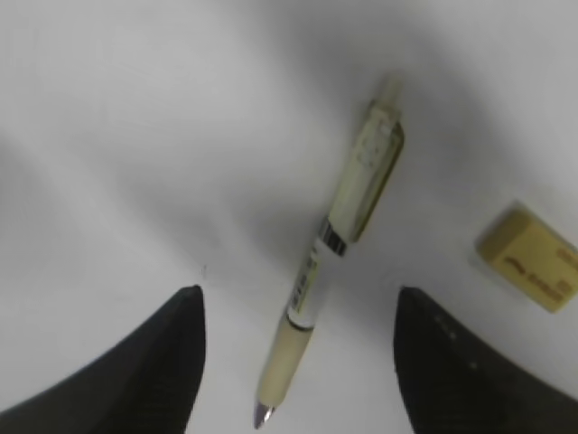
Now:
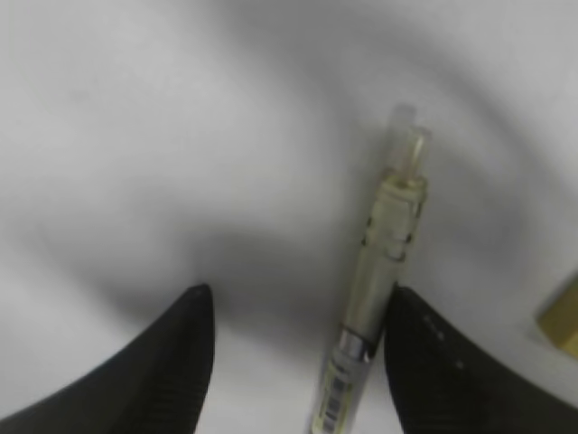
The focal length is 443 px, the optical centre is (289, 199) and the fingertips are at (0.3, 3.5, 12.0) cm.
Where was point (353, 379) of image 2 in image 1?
[319, 259]
